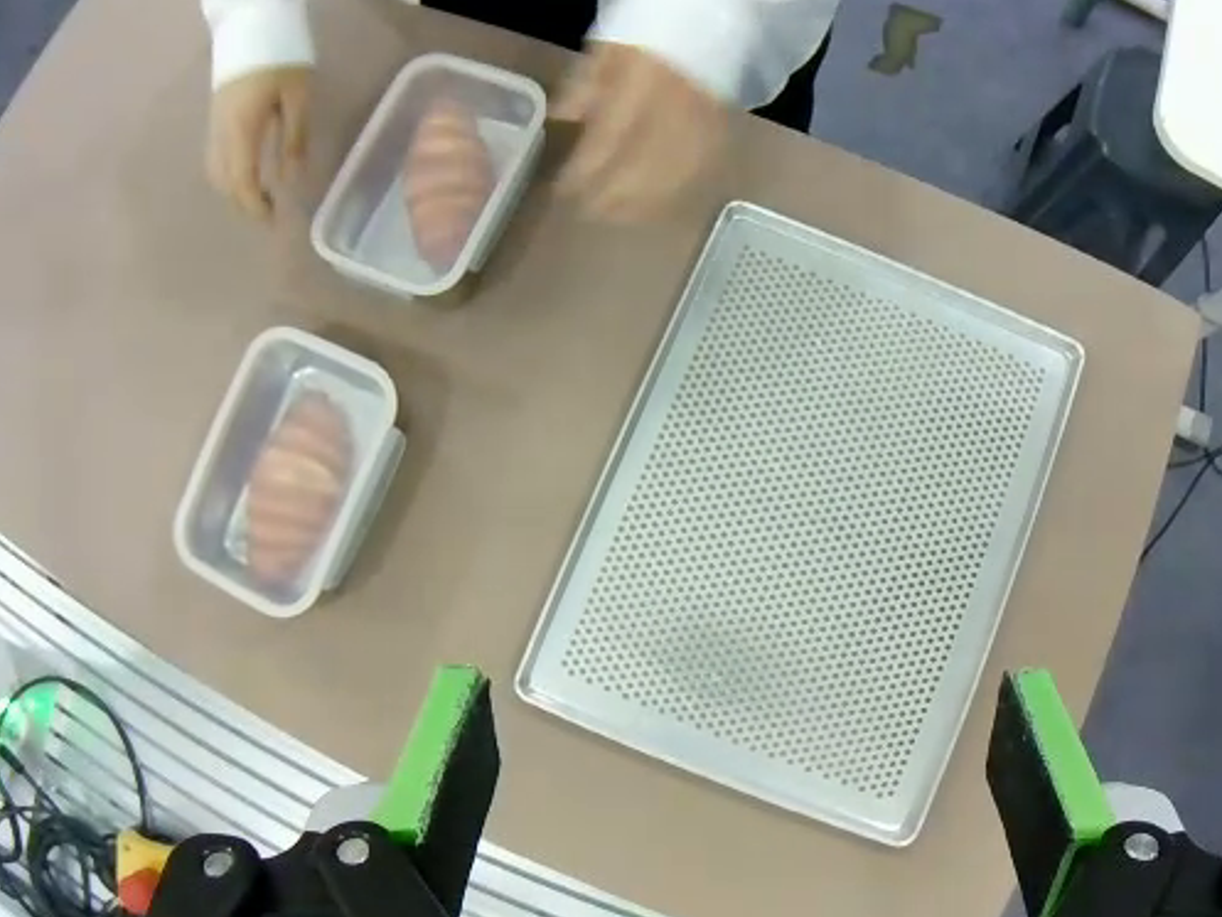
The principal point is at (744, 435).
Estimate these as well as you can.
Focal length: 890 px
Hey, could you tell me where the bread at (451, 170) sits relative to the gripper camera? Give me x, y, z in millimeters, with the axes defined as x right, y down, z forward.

(-238, -214, 674)

